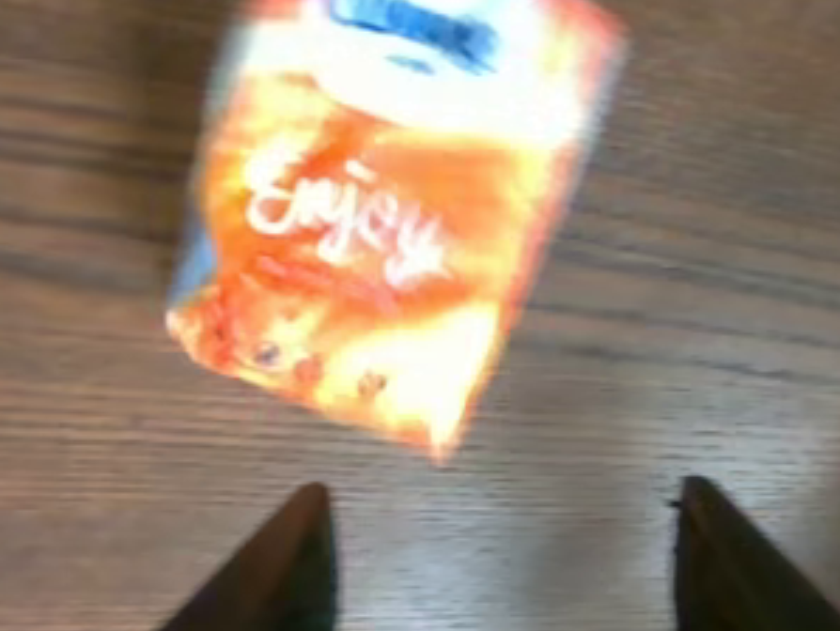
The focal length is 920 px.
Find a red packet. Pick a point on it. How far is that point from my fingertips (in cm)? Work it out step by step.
Where the fingertips would meet: pixel (504, 532), depth ~ 9.5 cm
Red packet: pixel (418, 66), depth ~ 14.2 cm
Forward = object depth - fingertip depth = 14.2 - 9.5 = 4.7 cm
Right of the fingertips ~ -1.4 cm
Down from the fingertips ~ -5.6 cm
Straight-line distance = sqrt(forward**2 + right**2 + down**2) = sqrt(4.7**2 + (-1.4)**2 + (-5.6)**2) = 7.4 cm
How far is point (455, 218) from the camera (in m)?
0.15
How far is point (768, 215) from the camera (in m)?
0.20
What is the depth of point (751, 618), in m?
0.07
